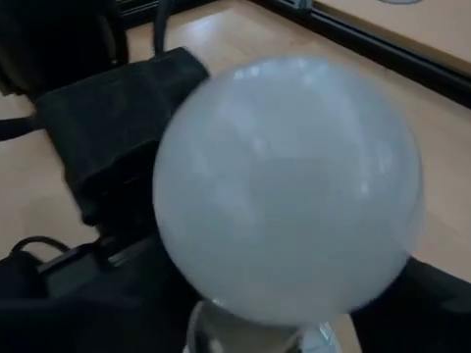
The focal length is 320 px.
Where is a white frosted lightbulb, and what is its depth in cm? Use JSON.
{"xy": [287, 186], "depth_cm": 6.1}
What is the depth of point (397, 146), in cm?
6.5
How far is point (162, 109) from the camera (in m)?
0.116
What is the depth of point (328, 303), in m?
0.062
